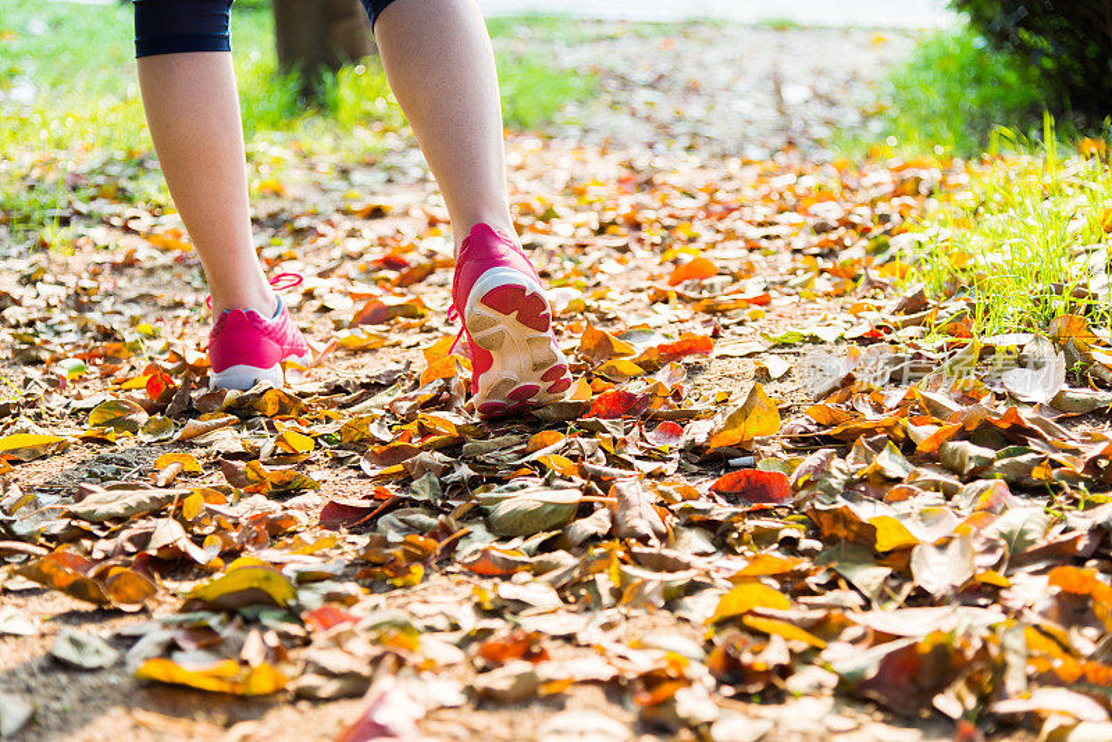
Operator: distance camera the red leaf located at x=754, y=487
a: 0.29 meters
b: 2.87 meters
c: 0.62 meters
d: 1.34 meters
Robot: d
Operator: To grasp the pink running shoe located at x=506, y=325, what opening width is needed?
a: 0.08 meters
b: 0.35 meters
c: 0.17 meters
d: 0.04 meters
Robot: a
Operator: How long is the yellow leaf located at x=216, y=677 in reality?
a: 0.23 meters
b: 0.11 meters
Robot: b
